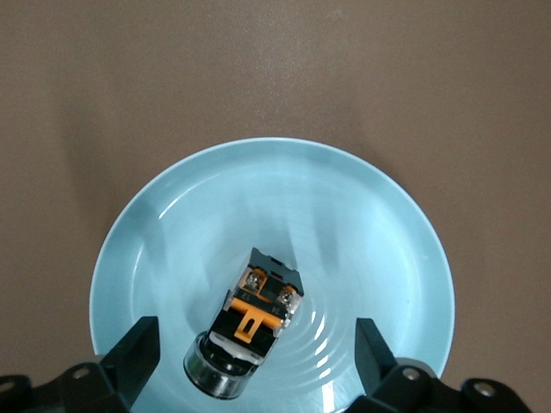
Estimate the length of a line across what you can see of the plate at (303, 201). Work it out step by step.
Actual size ≈ 17.9 cm
Edge pixels: (94, 275), (450, 275)
Apparent size = 450 − 94 = 356 px
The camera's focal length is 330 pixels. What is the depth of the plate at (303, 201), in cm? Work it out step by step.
Distance from the camera = focal length × actual size / apparent size = 330 × 17.9 / 356 = 16.6 cm
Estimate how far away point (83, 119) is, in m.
0.175
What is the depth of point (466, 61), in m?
0.175
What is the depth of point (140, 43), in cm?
17.0
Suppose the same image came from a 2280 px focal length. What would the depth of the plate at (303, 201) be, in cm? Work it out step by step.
Distance from the camera = focal length × actual size / apparent size = 2280 × 17.9 / 356 = 114.6 cm
